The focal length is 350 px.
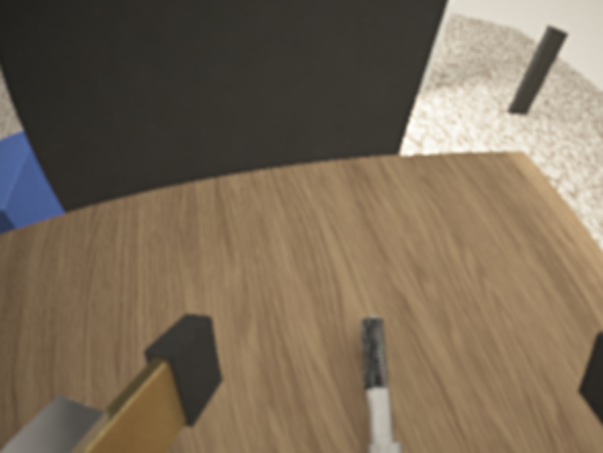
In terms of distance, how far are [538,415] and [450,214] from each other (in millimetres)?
190

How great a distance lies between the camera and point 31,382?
0.19 meters

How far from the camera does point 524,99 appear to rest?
2.04 meters

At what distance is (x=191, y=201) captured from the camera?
299mm

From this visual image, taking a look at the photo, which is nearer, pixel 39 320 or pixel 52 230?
pixel 39 320

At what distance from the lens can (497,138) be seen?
74.28 inches

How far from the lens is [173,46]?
0.47 m

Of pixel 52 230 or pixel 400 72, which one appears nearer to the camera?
pixel 52 230

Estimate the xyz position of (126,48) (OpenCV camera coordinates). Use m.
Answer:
(-0.277, -0.268, 0.448)

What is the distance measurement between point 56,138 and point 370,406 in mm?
637

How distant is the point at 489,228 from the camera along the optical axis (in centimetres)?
28.9

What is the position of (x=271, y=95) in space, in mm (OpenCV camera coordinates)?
(-59, -225, 582)

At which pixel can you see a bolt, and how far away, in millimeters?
[378, 398], 175 millimeters

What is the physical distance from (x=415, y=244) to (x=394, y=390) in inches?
4.82

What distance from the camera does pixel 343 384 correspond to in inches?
7.88

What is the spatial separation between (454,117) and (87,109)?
2.03 metres

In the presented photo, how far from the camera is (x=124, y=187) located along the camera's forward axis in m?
0.64
